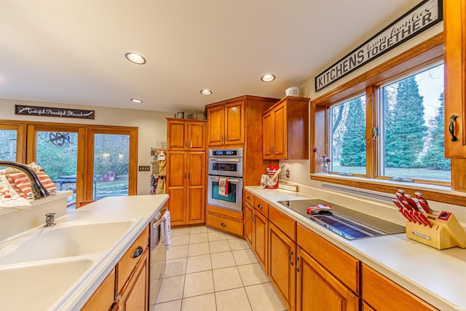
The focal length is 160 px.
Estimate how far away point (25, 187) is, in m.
1.012
